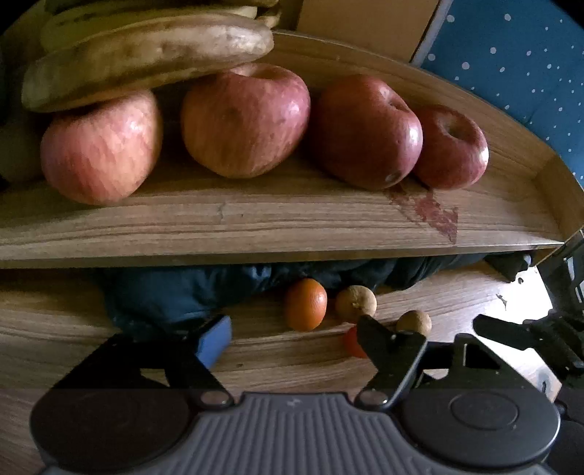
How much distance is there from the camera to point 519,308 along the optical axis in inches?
9.33

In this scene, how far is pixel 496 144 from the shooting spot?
8.37 inches

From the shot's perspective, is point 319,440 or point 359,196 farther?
point 359,196

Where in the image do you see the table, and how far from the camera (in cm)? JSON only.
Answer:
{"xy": [73, 329], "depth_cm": 13.5}

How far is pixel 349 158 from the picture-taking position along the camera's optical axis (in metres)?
0.138

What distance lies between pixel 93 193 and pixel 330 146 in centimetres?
12.2

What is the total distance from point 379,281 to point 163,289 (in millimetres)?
145

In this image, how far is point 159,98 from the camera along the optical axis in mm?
107

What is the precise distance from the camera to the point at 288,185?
148mm

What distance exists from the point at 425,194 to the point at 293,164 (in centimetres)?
9.9

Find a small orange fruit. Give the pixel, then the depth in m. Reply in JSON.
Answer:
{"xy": [306, 304], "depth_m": 0.161}

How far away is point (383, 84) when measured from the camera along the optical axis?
0.130m

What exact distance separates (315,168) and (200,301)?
0.343ft

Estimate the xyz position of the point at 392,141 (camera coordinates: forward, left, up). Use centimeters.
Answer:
(12.6, -5.1, 5.8)

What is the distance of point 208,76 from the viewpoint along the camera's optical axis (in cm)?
10.0

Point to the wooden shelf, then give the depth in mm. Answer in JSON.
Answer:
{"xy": [292, 223], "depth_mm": 137}

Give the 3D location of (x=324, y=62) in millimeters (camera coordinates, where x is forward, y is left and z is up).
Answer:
(138, -18, 119)

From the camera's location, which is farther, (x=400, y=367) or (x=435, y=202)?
(x=435, y=202)

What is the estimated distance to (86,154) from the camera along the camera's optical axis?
0.079 metres

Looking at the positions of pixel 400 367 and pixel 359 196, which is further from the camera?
pixel 359 196
